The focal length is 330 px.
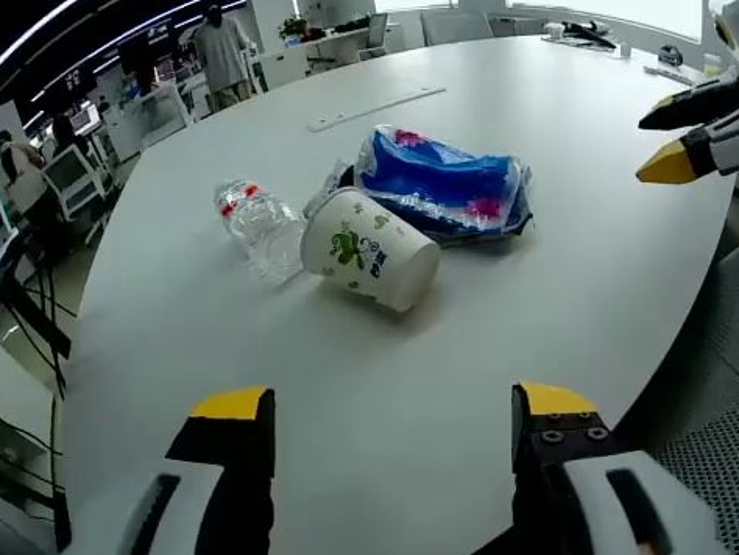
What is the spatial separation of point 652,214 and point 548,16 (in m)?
2.753

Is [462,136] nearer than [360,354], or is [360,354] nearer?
[360,354]

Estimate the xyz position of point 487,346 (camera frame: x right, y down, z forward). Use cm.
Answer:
(7.5, 4.6, 20.0)

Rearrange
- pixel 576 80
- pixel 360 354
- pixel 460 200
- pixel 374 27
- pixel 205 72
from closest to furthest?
pixel 360 354, pixel 460 200, pixel 576 80, pixel 205 72, pixel 374 27

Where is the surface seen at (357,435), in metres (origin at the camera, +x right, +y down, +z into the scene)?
(-0.008, 0.094, 0.179)

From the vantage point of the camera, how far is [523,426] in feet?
0.271

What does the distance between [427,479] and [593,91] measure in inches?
29.90

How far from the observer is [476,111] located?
1.538 feet

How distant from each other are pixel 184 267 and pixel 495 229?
0.321 m

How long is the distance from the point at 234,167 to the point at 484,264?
1.429 ft

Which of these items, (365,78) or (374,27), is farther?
(374,27)

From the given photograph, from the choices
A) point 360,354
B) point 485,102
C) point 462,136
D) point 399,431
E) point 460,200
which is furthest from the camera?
point 485,102

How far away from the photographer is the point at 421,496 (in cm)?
14.6

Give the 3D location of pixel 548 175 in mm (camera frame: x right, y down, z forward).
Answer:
(196, -109, 310)

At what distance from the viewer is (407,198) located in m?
0.263

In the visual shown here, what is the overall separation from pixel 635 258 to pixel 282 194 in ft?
1.273

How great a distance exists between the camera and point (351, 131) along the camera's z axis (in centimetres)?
48.9

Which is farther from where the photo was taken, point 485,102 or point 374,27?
point 374,27

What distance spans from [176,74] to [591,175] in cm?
347.7

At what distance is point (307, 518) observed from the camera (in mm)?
147

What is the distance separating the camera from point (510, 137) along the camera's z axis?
0.386 metres

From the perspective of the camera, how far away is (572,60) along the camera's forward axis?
2.418 feet

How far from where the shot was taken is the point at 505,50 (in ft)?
2.876
